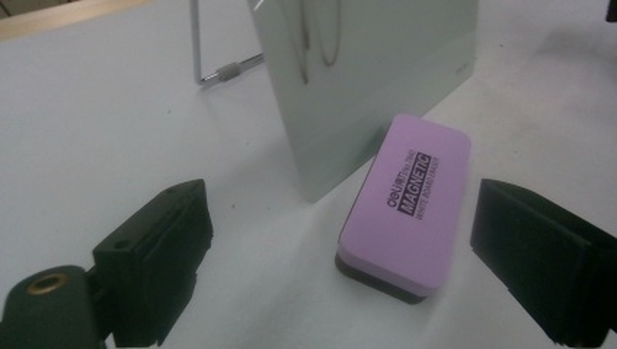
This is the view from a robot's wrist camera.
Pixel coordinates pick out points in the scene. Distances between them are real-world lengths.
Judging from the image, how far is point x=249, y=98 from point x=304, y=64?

11.0 centimetres.

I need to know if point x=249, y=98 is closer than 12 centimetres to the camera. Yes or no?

No.

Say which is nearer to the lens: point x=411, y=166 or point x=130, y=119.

Point x=411, y=166.

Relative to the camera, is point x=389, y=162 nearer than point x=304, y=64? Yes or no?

No.

